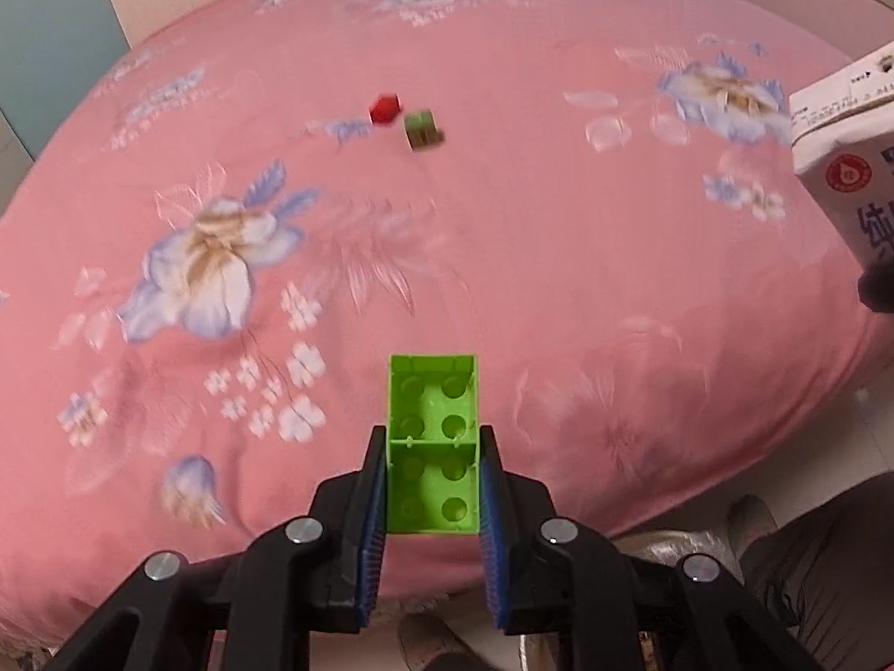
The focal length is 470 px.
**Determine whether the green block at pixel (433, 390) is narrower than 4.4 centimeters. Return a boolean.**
True

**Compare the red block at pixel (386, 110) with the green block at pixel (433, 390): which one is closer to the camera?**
The green block.

